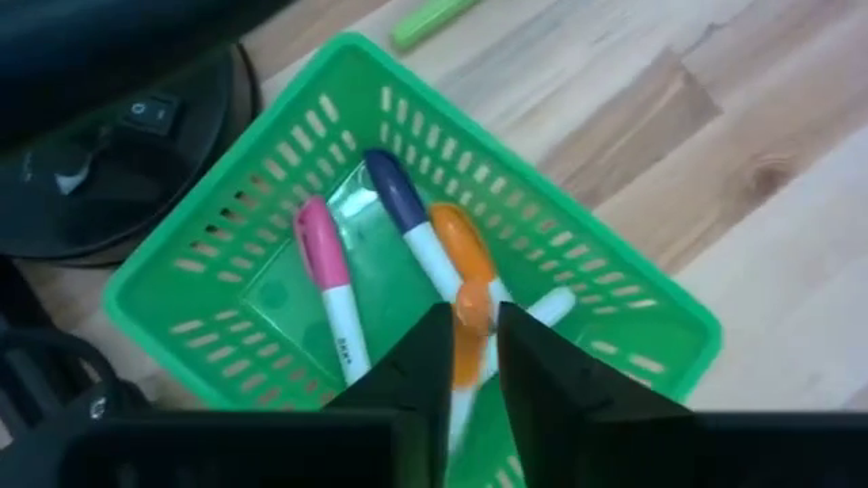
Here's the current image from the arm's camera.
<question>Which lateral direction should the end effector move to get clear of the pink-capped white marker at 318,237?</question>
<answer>right</answer>
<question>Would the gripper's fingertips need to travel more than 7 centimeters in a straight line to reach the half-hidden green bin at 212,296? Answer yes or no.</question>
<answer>yes</answer>
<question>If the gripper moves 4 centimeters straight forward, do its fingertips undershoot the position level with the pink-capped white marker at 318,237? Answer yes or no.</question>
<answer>yes</answer>
